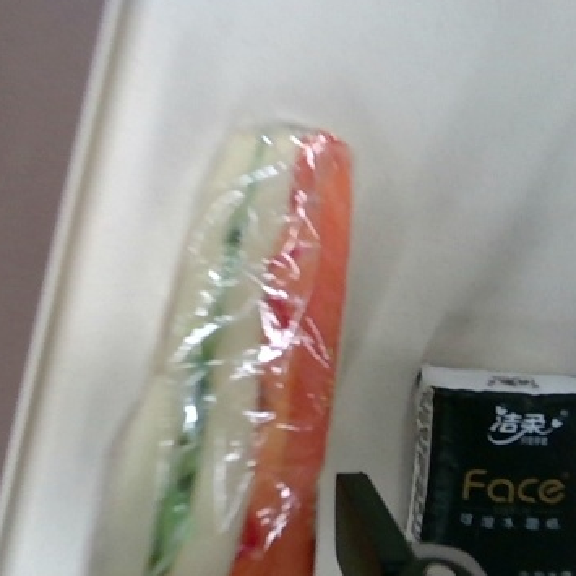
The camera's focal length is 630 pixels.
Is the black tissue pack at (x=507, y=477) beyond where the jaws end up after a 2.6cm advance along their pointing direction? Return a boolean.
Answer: true
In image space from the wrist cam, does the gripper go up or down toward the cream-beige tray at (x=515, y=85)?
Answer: up
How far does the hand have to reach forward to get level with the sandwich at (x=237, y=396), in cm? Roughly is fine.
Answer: 3
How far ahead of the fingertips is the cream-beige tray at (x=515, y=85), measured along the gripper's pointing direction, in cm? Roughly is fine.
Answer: 6
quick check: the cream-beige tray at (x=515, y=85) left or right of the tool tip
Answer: right
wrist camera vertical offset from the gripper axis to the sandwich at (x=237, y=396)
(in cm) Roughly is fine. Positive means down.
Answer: -1
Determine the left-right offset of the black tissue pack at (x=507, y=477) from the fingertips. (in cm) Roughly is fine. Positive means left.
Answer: -11
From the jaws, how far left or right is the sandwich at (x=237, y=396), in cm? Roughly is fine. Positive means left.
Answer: -2
